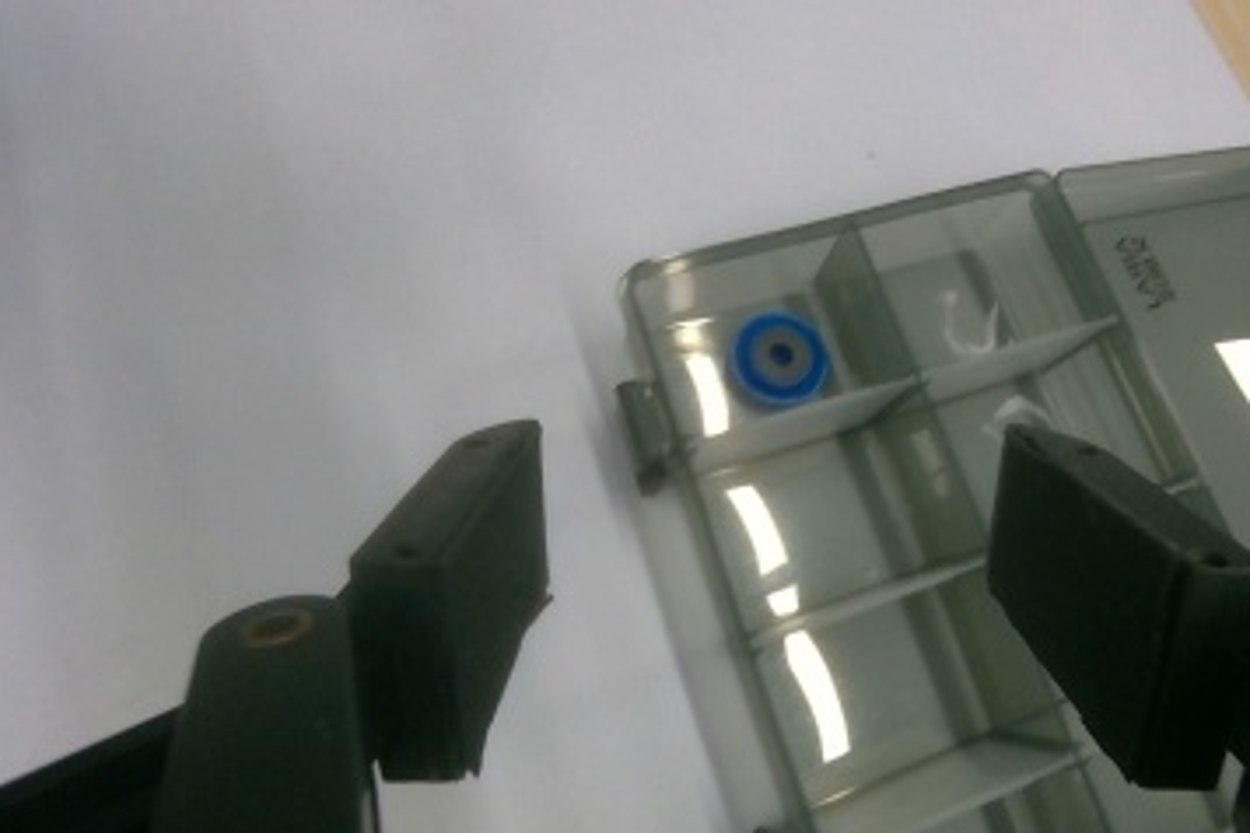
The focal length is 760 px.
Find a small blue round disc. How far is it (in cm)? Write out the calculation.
Pixel: (779, 358)
Edge pixels: (730, 358), (824, 358)
Size in the image = 824 - 730 = 94 px
Physical size ~ 2.9 cm
Depth = focal length * physical size / size in the image = 760 * 2.9 / 94 = 23.4 cm
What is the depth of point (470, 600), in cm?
7.4
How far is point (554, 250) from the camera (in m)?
0.236
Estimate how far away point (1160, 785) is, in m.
0.072
